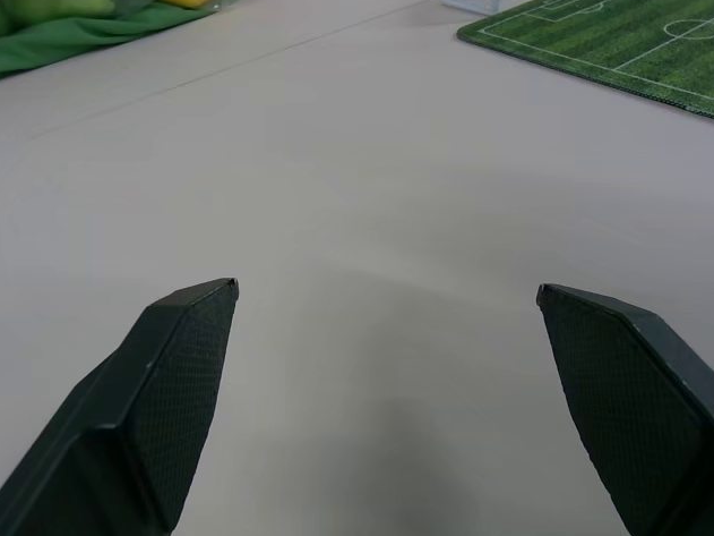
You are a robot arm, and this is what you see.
[INFO] depth to the field mat seen at (607, 48): 277 millimetres
[INFO] how much farther the spot at (686, 85) is than the spot at (671, 413): 172 millimetres
[INFO] which nearer the spot at (398, 482) or the spot at (16, 49): The spot at (398, 482)
